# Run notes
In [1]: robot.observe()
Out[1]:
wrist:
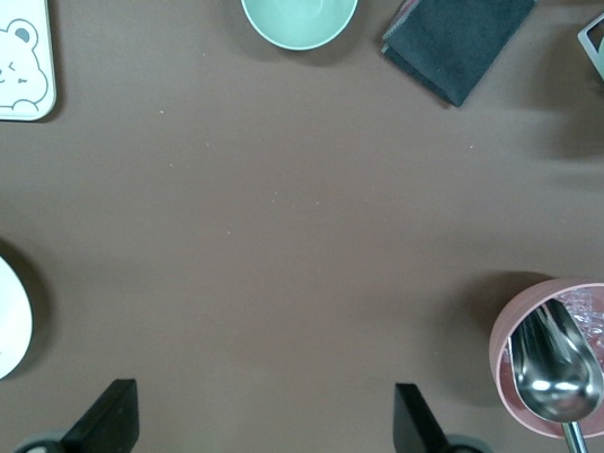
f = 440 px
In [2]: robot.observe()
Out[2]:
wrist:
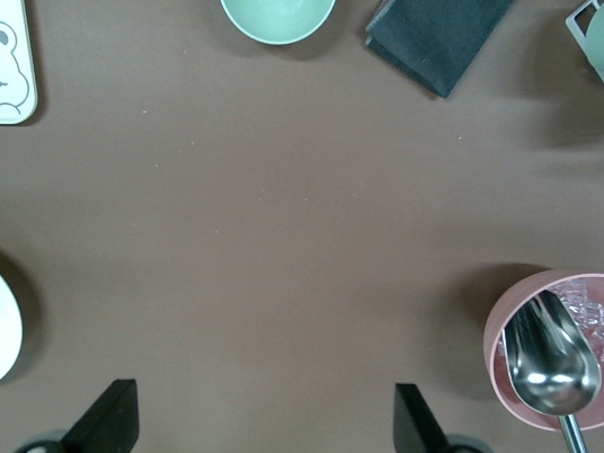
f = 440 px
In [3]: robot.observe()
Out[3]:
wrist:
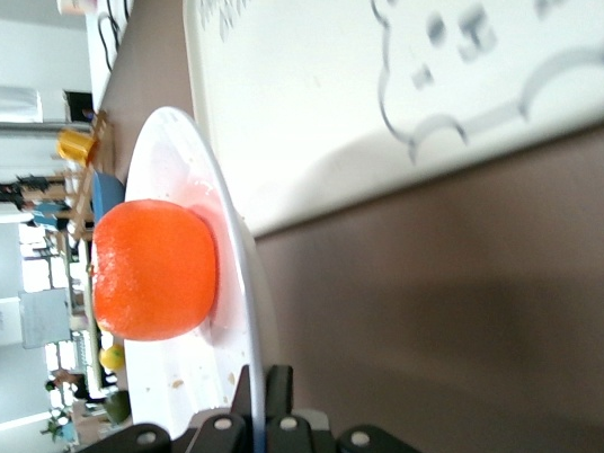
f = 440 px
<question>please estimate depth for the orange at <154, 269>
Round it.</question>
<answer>20 centimetres.</answer>
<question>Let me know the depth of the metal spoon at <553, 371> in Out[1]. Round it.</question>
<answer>52 centimetres.</answer>
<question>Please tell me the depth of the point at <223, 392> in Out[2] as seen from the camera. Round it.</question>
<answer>61 centimetres.</answer>
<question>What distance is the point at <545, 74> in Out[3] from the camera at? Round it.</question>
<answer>14 centimetres.</answer>
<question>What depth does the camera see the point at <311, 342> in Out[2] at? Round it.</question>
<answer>59 centimetres.</answer>
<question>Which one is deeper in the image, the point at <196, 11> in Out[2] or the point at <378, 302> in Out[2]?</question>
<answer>The point at <378, 302> in Out[2].</answer>
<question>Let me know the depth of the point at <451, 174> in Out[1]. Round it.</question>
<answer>54 centimetres.</answer>
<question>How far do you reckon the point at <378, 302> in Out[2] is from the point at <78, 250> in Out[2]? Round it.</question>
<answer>39 centimetres.</answer>
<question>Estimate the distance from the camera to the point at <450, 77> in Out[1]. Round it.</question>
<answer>49 centimetres.</answer>
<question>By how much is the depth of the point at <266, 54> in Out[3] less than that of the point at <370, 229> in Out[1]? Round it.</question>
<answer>24 centimetres.</answer>
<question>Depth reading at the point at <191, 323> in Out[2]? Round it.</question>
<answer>58 centimetres.</answer>
